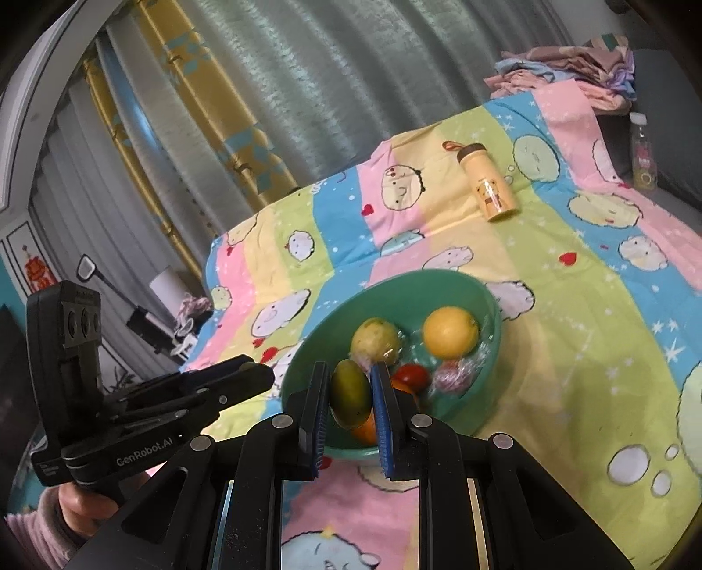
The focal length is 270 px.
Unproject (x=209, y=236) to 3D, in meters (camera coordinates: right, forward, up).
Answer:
(-0.657, 1.129, 0.296)

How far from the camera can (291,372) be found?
265 mm

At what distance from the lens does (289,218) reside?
25.13 inches

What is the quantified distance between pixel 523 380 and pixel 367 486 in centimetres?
16.2

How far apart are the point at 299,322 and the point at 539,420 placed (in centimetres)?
43.3

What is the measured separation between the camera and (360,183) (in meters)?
0.557

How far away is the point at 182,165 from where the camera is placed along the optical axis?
93.7 cm

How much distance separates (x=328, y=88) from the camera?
759 millimetres

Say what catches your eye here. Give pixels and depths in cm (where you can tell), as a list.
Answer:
- green bowl (307, 364)
- yellow bear-print bottle (487, 189): 38.8 cm

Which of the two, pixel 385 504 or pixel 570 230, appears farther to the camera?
pixel 570 230

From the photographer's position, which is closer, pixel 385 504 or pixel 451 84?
pixel 385 504

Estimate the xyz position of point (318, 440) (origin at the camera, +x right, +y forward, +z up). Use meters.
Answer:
(-0.009, 0.077, -0.044)

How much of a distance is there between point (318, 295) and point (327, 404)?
1.520ft

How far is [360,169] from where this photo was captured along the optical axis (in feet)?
1.834

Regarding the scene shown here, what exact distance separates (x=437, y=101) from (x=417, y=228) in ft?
2.056

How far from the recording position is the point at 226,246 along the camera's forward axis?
75.4 centimetres

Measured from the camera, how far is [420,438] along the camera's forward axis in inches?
2.82

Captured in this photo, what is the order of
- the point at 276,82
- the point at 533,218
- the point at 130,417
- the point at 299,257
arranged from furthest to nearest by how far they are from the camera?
the point at 276,82 → the point at 299,257 → the point at 533,218 → the point at 130,417
